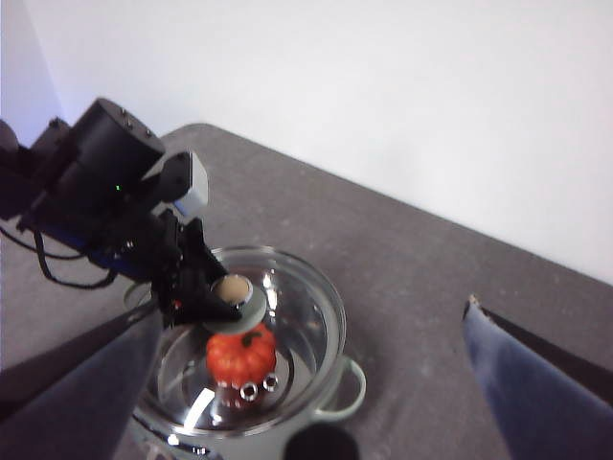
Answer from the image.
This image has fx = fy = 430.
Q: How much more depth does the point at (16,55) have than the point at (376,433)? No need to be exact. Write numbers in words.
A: Seventy-four centimetres.
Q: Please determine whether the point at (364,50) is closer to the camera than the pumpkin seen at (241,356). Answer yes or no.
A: No.
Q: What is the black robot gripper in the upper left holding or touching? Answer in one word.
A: Lid
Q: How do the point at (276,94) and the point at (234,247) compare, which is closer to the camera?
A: The point at (234,247).
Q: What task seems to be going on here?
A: A robot arm seems to be putting a glass lid on a pot or taking it off.
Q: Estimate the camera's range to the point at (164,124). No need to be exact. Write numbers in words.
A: One hundred twenty-one centimetres.
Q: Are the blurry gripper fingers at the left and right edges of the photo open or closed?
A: Open, spread wide apart
